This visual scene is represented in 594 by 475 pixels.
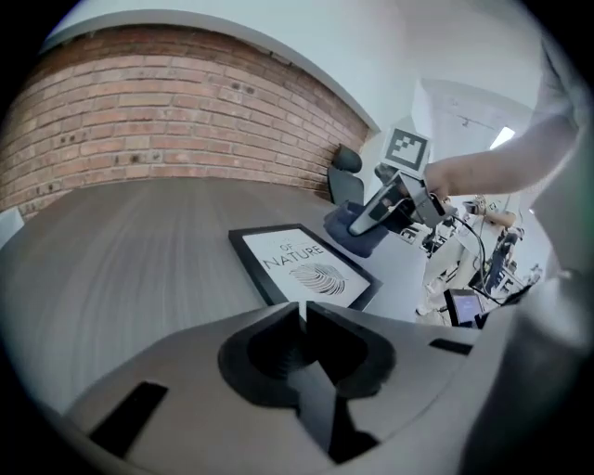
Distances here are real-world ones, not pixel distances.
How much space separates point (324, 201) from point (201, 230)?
1.891ft

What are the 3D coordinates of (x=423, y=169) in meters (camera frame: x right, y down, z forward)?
(0.168, -0.089, 0.143)

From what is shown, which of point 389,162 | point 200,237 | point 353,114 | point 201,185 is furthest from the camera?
point 353,114

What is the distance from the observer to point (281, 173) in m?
0.799

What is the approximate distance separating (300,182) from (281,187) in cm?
24.4

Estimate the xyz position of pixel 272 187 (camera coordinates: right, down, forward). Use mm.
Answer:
(-134, -233, 667)

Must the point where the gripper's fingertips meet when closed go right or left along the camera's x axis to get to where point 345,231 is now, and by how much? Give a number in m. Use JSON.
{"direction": "right", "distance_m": 0.074}

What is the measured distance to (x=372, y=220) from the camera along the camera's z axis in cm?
20.9

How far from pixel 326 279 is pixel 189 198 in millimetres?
396

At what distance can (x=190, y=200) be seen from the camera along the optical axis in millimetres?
305

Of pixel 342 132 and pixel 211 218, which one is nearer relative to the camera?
pixel 211 218

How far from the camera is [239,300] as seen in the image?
0.127 metres

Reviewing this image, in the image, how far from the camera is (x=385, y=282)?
0.208 m

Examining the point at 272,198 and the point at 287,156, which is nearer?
the point at 272,198

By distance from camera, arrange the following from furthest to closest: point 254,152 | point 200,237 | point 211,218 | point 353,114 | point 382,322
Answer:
point 353,114 → point 254,152 → point 211,218 → point 200,237 → point 382,322

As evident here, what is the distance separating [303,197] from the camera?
24.91 inches

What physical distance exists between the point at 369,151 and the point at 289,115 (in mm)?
840

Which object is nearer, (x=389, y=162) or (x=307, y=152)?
(x=389, y=162)

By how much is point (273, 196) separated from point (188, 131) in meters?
0.470

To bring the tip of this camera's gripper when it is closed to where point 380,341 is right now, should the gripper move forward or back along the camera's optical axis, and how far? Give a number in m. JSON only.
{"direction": "back", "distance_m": 0.059}

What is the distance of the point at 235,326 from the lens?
0.067 metres

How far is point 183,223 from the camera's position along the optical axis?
0.212m

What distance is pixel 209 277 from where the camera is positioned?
13.8 cm

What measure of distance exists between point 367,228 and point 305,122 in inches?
32.39

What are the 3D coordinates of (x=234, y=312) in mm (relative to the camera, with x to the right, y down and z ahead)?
(-60, 71, 113)

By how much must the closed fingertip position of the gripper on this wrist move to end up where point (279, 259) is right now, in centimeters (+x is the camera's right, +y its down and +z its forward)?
(-3.5, -2.0, 8.1)

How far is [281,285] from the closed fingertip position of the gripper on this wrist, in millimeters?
50
